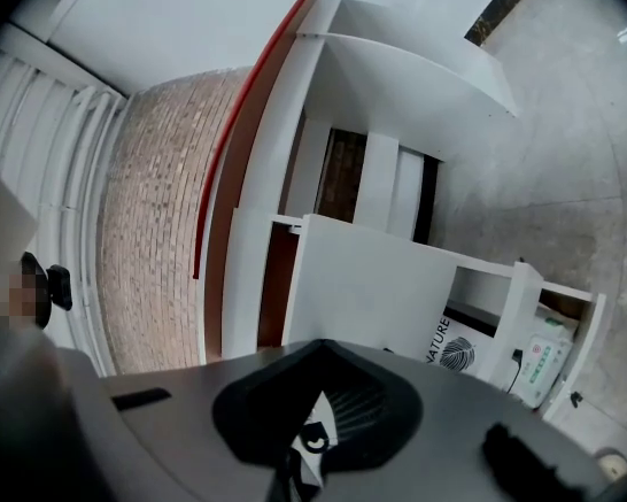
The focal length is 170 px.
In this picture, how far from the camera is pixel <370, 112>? 0.541 m
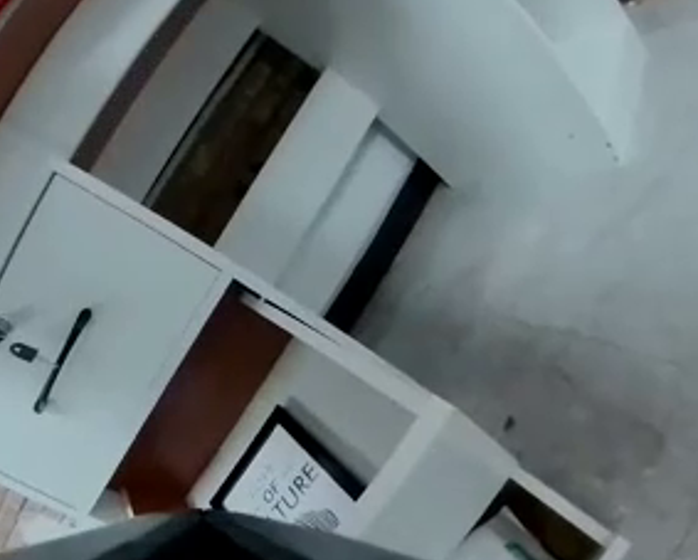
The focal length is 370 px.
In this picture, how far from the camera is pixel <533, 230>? 0.723 m
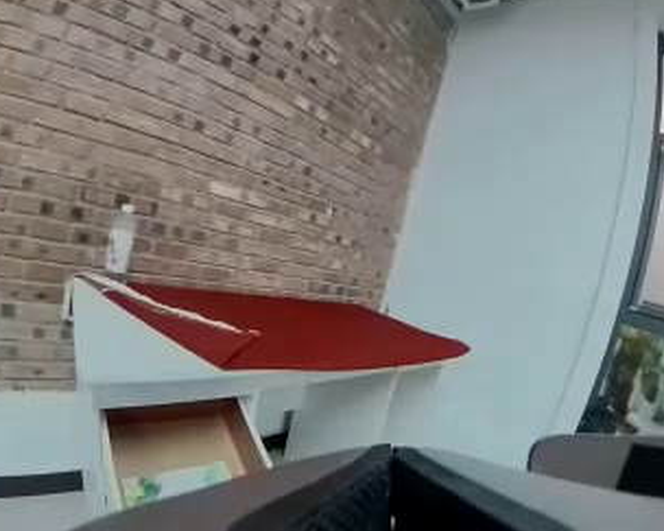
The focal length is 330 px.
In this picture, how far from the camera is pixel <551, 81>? 1.276 m
